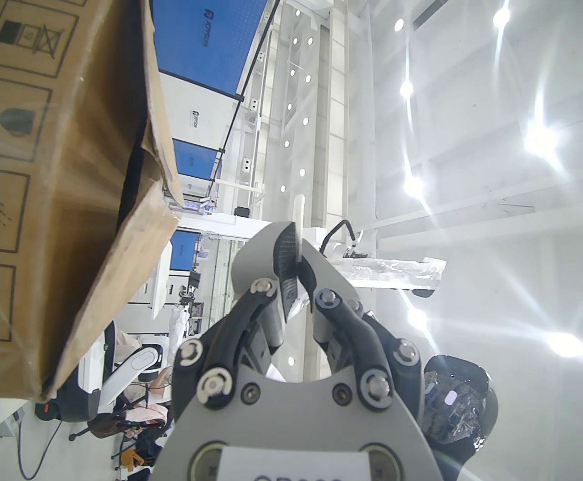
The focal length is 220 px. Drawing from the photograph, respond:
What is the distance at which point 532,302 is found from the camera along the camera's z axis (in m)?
2.899

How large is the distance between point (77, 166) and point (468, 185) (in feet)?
16.187

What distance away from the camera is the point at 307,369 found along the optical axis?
5877 millimetres

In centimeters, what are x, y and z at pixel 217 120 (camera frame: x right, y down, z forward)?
(-118.6, -179.4, 318.6)

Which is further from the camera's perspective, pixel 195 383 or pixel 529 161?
pixel 529 161

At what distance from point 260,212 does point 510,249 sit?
5.963 meters

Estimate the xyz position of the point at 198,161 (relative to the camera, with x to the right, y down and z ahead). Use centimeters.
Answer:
(-196.1, -156.8, 424.6)

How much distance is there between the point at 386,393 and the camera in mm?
56

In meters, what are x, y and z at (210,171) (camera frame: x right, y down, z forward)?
(-1.854, -1.480, 4.608)

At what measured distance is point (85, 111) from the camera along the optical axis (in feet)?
0.314

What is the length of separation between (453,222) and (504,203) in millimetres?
824

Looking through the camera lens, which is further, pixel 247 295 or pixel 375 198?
pixel 375 198

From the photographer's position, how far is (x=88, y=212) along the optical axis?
119mm

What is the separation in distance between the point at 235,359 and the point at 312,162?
6780 mm

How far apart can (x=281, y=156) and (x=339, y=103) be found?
2249mm

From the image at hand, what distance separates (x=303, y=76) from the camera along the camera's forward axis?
638.8 cm

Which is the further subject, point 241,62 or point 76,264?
point 241,62

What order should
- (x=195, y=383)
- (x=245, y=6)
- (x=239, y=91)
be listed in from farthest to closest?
(x=239, y=91)
(x=245, y=6)
(x=195, y=383)

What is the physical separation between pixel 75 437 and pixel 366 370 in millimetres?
3037

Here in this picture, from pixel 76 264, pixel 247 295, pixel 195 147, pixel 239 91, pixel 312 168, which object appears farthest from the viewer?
pixel 312 168

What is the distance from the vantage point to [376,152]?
5506 mm

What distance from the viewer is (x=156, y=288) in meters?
1.457

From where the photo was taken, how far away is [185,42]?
206.6 cm
